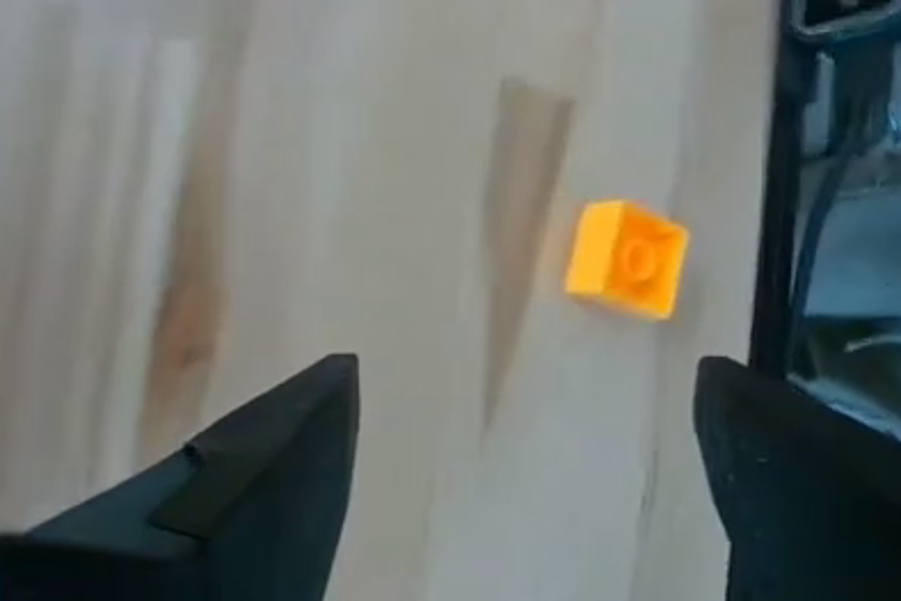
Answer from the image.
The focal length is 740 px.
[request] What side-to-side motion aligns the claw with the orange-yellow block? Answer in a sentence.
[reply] The horizontal offset in the image from the tool tip to the orange-yellow block is 4.2 cm right.
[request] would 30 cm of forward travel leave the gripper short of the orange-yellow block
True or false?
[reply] false
